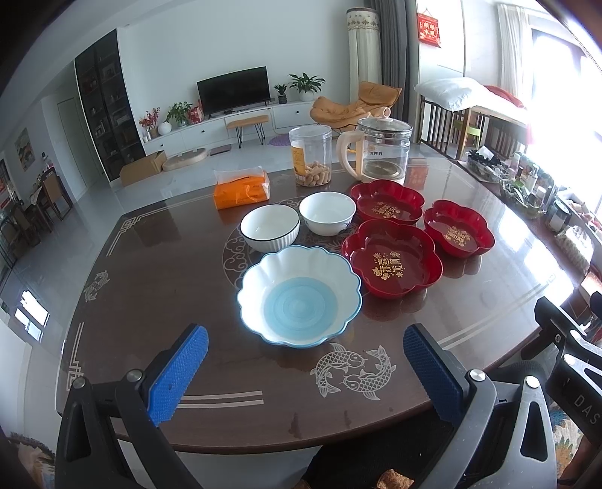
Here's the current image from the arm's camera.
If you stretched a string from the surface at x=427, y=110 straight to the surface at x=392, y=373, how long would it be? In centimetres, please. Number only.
265.2
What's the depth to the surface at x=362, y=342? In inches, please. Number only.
12.3
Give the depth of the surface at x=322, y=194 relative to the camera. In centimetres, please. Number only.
48.8
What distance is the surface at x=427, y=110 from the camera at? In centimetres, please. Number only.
185.8
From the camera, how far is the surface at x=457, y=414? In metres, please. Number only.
0.056
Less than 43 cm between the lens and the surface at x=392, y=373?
yes
